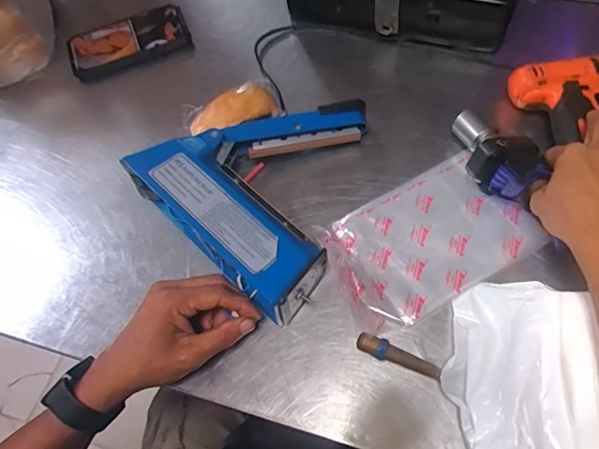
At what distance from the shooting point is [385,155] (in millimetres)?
501

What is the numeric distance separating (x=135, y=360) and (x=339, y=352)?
0.18 m

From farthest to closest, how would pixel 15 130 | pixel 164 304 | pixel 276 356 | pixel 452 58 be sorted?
pixel 15 130, pixel 452 58, pixel 276 356, pixel 164 304

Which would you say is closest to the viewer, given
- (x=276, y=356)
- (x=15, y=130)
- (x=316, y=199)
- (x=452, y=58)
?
(x=276, y=356)

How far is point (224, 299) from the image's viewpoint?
0.39 m

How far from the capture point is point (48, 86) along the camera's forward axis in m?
0.69

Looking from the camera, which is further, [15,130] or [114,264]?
[15,130]

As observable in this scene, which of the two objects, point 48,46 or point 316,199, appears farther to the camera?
point 48,46

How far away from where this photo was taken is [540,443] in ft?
1.00

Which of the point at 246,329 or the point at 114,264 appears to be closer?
the point at 246,329

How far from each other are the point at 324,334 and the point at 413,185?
19.0 cm

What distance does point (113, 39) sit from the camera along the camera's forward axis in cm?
63.5

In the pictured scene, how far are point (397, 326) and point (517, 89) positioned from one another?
0.30 m

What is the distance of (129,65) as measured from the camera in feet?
2.05

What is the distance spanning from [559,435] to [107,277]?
0.45m

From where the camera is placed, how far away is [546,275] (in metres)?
0.41

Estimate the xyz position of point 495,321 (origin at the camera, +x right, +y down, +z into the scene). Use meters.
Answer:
(0.175, 0.087, 0.371)

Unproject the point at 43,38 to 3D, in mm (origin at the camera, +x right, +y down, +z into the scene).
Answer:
(-360, -264, 645)

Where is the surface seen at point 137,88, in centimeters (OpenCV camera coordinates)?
(-22.5, -19.0, 62.5)

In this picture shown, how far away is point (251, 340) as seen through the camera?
428 mm

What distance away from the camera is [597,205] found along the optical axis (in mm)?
330

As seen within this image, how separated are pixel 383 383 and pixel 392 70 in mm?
396

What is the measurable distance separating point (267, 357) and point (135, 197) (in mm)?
252
